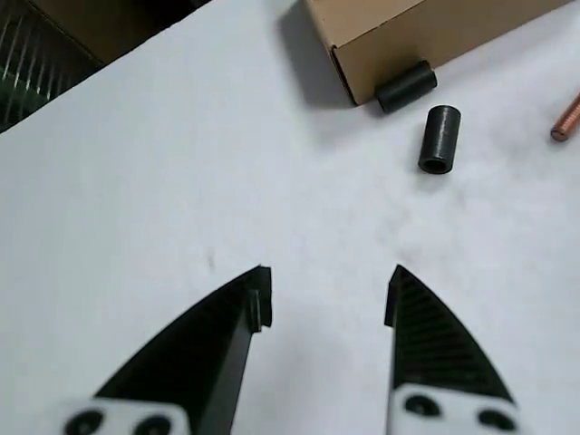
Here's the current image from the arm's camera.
For the spot at (125, 352) and the spot at (467, 171), which is farther from the camera? the spot at (125, 352)
Judging by depth only, is the spot at (205, 81) nearer to the viewer than the spot at (103, 55)? Return a boolean. true
How far from the spot at (474, 244) is the spot at (467, 171)? Report lengths in cm. Don't use digits. four centimetres
How far is the spot at (205, 81) located from the spot at (313, 14)? Report lengths in cm. Don't use digits. thirteen centimetres
how far away is the spot at (250, 224) from the spot at (125, 352)
Report lengths in cm. Don't use digits. eleven centimetres
Which one is less deep in the scene, the spot at (313, 14) or the spot at (474, 244)? the spot at (474, 244)
